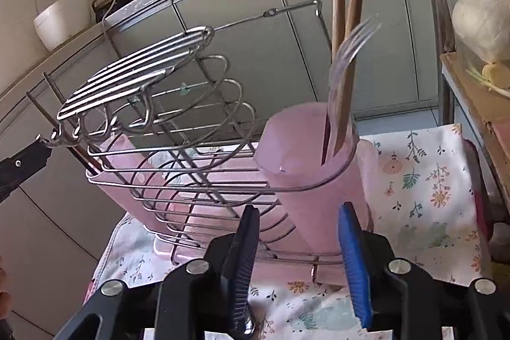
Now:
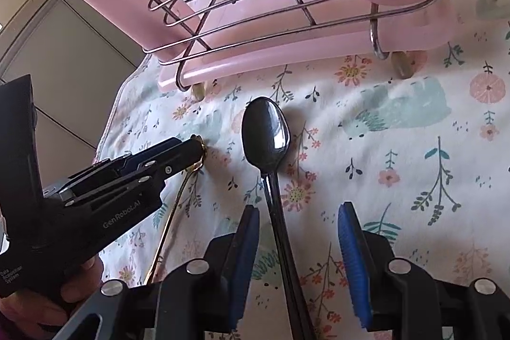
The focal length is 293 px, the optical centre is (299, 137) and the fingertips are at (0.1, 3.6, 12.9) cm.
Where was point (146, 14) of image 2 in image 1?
[148, 211]
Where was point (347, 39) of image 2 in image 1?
[296, 269]
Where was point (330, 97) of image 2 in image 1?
[283, 298]
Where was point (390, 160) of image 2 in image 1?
out of view
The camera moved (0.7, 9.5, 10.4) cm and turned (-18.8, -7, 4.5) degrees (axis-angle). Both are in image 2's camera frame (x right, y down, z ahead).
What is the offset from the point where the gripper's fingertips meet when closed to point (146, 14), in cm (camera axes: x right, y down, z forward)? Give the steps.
Same point in image 1: (148, 211)
Lens distortion: too large to triangulate
Estimated depth: about 20.6 cm
Right of the camera: about -12.8 cm
Down from the camera: about -10.3 cm
Offset = (right, down, depth) - fingertips = (-12.8, -10.3, 20.6) - (0.1, 3.6, 12.9) = (-12.9, -13.9, 7.7) cm
Between the fingers? no
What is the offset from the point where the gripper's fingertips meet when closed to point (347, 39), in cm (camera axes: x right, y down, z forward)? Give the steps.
Same point in image 1: (296, 269)
Lens distortion: too large to triangulate
Estimated depth: about 16.9 cm
Right of the camera: about 2.9 cm
Down from the camera: about -5.9 cm
Offset = (right, down, depth) - fingertips = (2.9, -5.9, 16.9) - (0.1, 3.6, 12.9) = (2.8, -9.5, 4.0) cm
Between the fingers? no
